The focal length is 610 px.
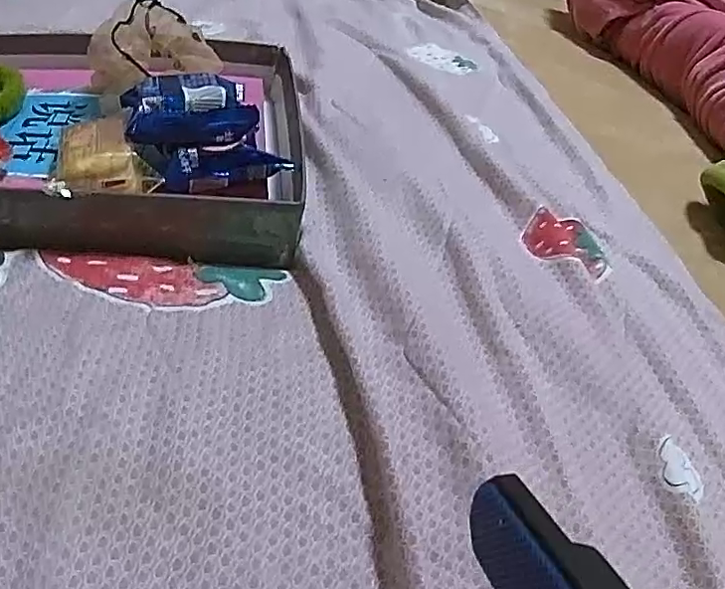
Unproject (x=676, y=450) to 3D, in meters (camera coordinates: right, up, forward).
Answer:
(0.141, -0.065, 0.236)

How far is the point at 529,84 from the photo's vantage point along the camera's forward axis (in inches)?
22.17

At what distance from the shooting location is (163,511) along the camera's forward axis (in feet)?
0.553

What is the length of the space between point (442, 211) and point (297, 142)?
0.294ft

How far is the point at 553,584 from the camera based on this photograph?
8.5cm

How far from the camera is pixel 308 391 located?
8.81 inches

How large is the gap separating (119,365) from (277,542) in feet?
0.298

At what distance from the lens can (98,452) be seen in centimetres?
17.8

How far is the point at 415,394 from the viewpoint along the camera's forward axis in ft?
0.760

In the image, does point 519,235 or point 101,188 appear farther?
point 519,235

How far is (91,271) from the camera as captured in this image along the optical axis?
0.850ft

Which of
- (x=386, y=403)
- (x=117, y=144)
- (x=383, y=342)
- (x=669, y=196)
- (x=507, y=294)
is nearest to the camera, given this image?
(x=386, y=403)

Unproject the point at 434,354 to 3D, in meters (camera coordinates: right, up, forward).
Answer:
(0.030, -0.024, 0.251)

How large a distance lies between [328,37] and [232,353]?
15.70 inches

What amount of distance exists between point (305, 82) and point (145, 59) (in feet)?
0.443

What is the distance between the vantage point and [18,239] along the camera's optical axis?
0.261m

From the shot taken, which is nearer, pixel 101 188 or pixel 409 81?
pixel 101 188

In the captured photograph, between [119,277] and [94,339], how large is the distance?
1.87 inches

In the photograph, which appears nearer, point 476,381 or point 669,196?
point 476,381

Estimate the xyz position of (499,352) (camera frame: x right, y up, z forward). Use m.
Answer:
(0.060, -0.025, 0.261)

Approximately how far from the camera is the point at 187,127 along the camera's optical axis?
293 mm

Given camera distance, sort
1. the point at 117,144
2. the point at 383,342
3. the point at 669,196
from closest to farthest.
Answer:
the point at 383,342, the point at 117,144, the point at 669,196

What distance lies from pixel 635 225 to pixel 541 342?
191 mm
